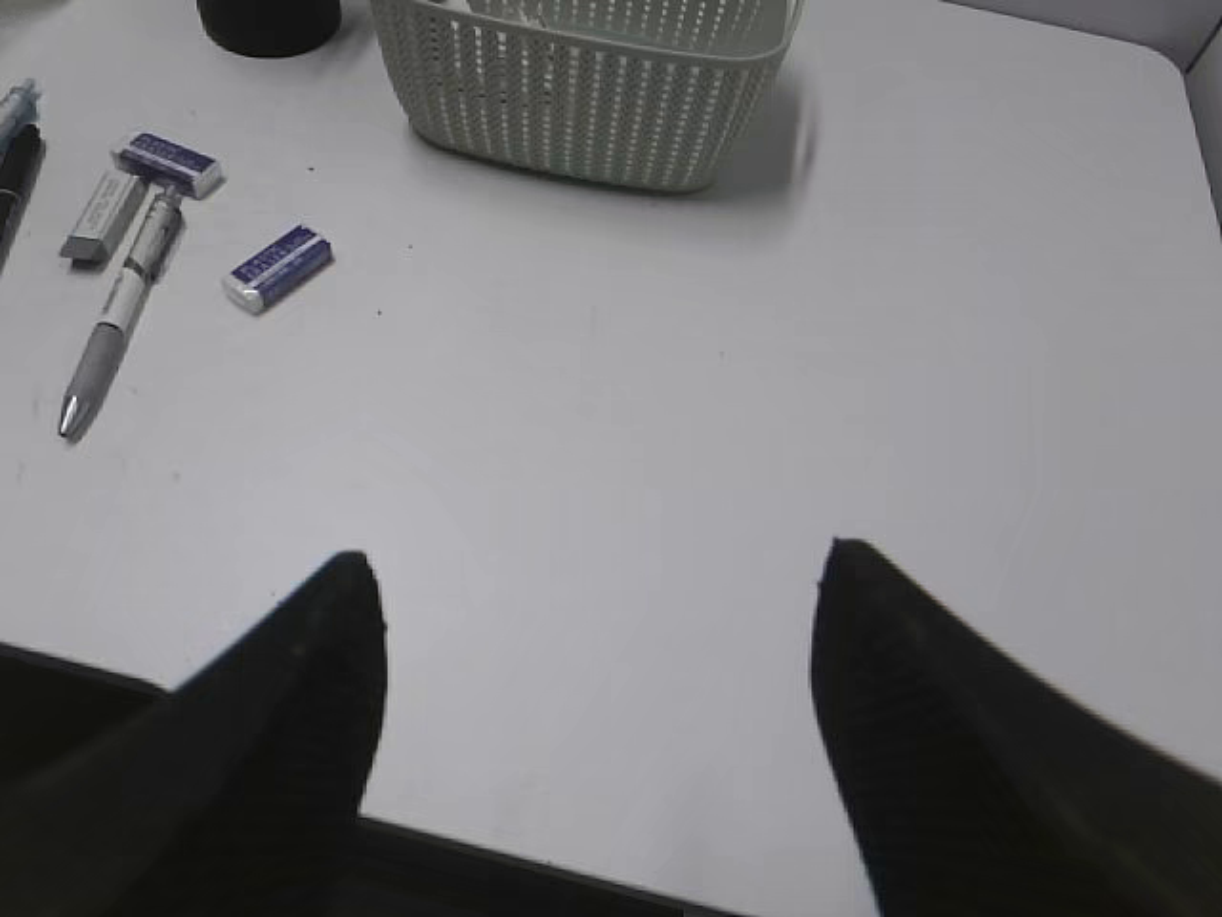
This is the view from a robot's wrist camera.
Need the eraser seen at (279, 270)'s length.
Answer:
about 5.0 cm
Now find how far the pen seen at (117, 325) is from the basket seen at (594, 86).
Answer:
about 23.6 cm
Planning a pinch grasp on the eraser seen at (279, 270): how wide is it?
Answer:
about 2.2 cm
